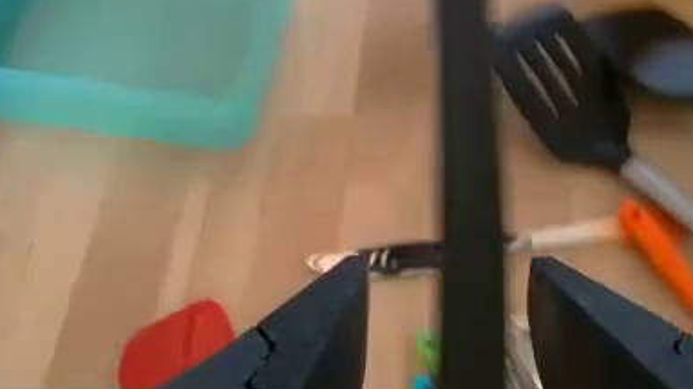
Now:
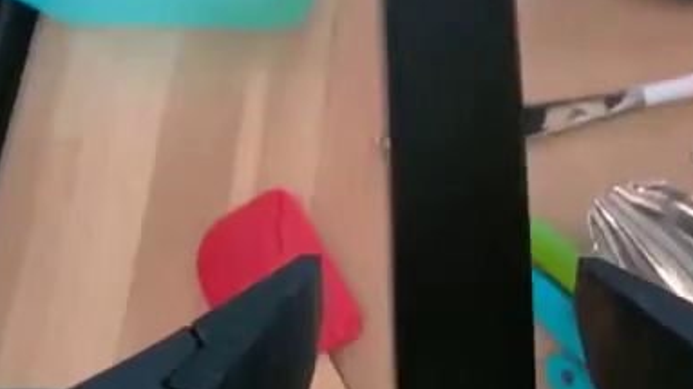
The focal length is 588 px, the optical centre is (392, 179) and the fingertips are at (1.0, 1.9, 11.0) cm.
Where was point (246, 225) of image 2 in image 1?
[175, 332]
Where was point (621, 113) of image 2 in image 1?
[514, 251]
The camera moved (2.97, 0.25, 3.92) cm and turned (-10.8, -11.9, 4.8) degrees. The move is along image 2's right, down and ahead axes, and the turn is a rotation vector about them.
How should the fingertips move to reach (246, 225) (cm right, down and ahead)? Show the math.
In image 1: (175, 332)
Lens distortion: small
With the camera's turn undone = (175, 332) rotated by (10.8, 11.9, -4.8) degrees = (318, 224)
Disparity in x = 318 - 246 = 72 px
Pixels from centre = 318 - 392 = -74 px
Depth = (focal length * move right - pixels from centre * move ahead) / disparity = (588 * 2.97 - (-74) * 3.92) / 72 = (1746.36 - (-290.08)) / 72 = 2036.44 / 72 = 28.3 cm
Right of the camera = (x - centre x) * depth / focal length = (246 - 392) * 28.3 / 588 = -7.0 cm
Down from the camera = (y - centre y) * depth / focal length = (225 - 179) * 28.3 / 588 = 2.2 cm
From the fingertips = (right, down, depth) - fingertips = (-7.0, 2.2, 28.3) - (1.0, 1.9, 11.0) = (-8.0, 0.3, 17.3) cm
Would the fingertips close on that exact spot? no
